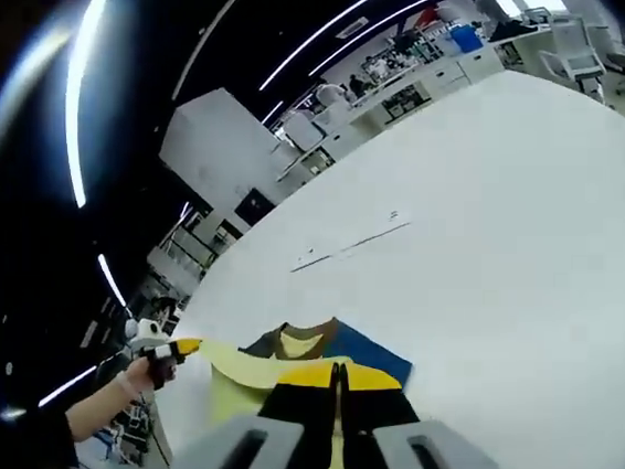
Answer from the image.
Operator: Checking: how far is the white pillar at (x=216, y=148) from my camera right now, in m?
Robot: Somewhere near 2.637 m.
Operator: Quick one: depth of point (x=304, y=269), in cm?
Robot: It's about 45.9 cm away.
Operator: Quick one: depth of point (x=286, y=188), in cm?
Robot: Approximately 299.5 cm.
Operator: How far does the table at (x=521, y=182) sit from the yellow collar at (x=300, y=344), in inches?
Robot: Close to 14.0 in.
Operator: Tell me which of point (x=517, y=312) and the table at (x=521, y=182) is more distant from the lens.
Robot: the table at (x=521, y=182)
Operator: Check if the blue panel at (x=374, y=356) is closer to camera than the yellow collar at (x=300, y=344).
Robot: Yep
